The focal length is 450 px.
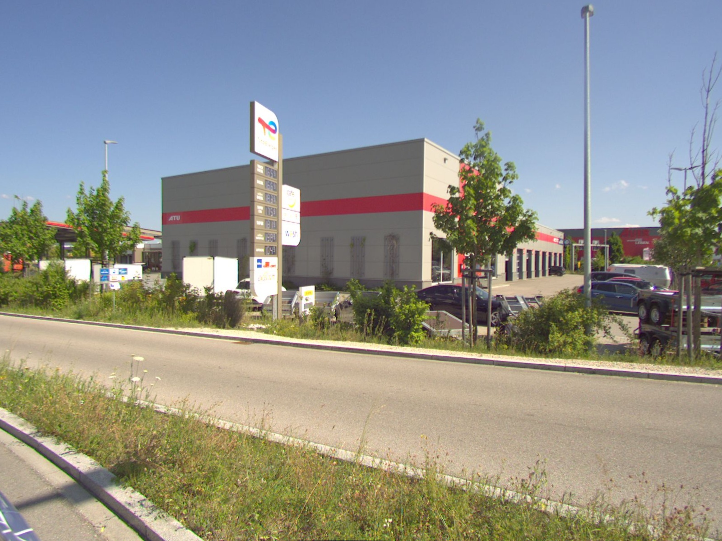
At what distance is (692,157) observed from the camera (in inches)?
340

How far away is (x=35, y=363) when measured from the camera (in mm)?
7934

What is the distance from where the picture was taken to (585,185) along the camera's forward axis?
10375 mm

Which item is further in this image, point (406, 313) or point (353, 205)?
point (353, 205)

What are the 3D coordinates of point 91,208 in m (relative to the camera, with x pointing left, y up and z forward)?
(11.21, 2.52, 18.29)

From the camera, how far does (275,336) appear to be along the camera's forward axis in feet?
35.9

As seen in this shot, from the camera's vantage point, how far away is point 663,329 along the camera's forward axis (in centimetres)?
1256

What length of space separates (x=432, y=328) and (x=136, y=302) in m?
10.1

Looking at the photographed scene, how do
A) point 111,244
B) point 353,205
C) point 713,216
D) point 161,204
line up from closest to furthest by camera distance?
point 713,216 < point 111,244 < point 353,205 < point 161,204

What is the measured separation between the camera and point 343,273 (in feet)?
96.1

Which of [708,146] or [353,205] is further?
[353,205]

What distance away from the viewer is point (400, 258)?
89.1 ft

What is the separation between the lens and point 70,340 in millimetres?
10789

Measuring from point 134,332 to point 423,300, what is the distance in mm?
7740

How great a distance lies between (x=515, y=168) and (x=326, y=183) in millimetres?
20425

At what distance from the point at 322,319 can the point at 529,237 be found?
607 cm

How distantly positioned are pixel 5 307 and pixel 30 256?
2847 mm

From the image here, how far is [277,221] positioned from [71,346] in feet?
20.5

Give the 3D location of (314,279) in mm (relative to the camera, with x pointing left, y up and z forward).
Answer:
(3185, -593, 30424)

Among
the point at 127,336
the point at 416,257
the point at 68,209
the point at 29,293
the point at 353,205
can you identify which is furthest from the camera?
the point at 353,205

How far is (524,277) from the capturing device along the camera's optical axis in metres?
53.9

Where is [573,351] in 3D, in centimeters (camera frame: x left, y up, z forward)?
(-389, -144, 841)

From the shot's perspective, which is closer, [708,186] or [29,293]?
[708,186]
